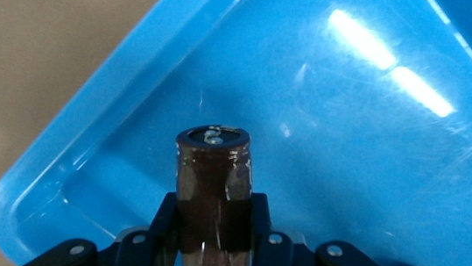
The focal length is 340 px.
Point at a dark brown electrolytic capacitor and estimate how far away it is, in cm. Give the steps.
Location: (213, 206)
Edges: (178, 207), (250, 207)
Apparent size = 250 - 178 = 72 px
Physical size ≈ 2.9 cm
Distance from the camera = focal length × physical size / apparent size = 340 × 2.9 / 72 = 13.7 cm
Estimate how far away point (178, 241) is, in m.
0.147
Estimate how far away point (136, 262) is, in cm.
10.0
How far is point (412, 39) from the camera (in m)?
0.162
